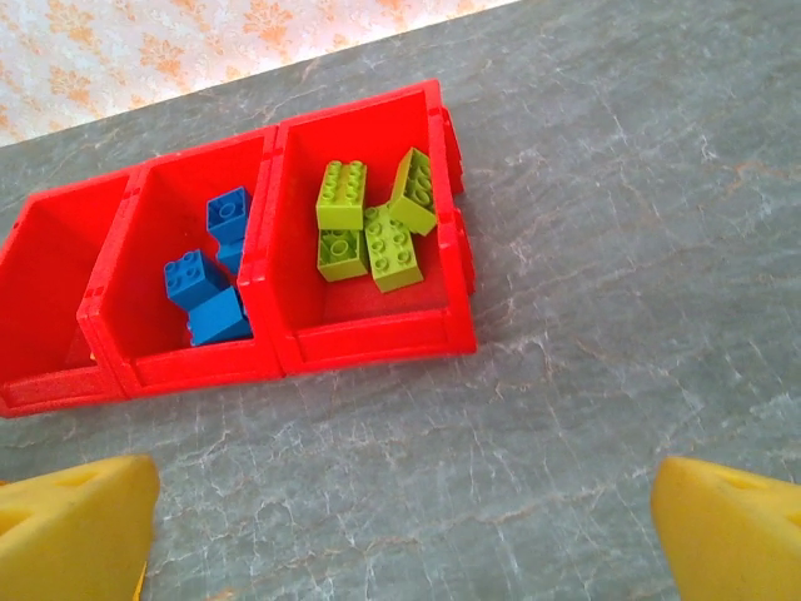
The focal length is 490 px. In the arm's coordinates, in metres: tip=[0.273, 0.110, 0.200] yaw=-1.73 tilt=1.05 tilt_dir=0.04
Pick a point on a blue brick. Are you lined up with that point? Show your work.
Blue brick: pixel (193, 278)
Where the gripper would land if lowered vertically: (528, 555)
Gap right in the picture ≈ -0.208 m
Gap up in the picture ≈ 0.180 m
Picture right, in the arm's axes = (cos(yaw), sin(yaw)) = (cos(-1.73), sin(-1.73)) = (-0.159, -0.987)
Picture up, in the arm's axes = (-sin(yaw), cos(yaw)) = (0.987, -0.159)
Move = gap right * picture right + gap up * picture up = -0.208 * (-0.159, -0.987) + 0.180 * (0.987, -0.159) = (0.211, 0.177) m
New position = tip + move = (0.273, 0.110) + (0.211, 0.177) = (0.484, 0.287) m
Distance to move = sqrt(0.211^2 + 0.177^2) = 0.275 m
Lined up (within 0.02 m)? 0.275 >= 0.02, so no
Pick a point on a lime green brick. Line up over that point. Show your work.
Lime green brick: pixel (391, 247)
Where the gripper would land if lowered vertically: (528, 555)
Gap right in the picture ≈ -0.065 m
Gap up in the picture ≈ 0.190 m
Picture right, in the arm's axes = (cos(yaw), sin(yaw)) = (cos(-1.73), sin(-1.73)) = (-0.159, -0.987)
Picture up, in the arm's axes = (-sin(yaw), cos(yaw)) = (0.987, -0.159)
Move = gap right * picture right + gap up * picture up = -0.065 * (-0.159, -0.987) + 0.190 * (0.987, -0.159) = (0.198, 0.034) m
New position = tip + move = (0.273, 0.110) + (0.198, 0.034) = (0.471, 0.144) m
Distance to move = sqrt(0.198^2 + 0.034^2) = 0.201 m
Lined up before the move (within 0.02 m)? 0.201 >= 0.02, so no
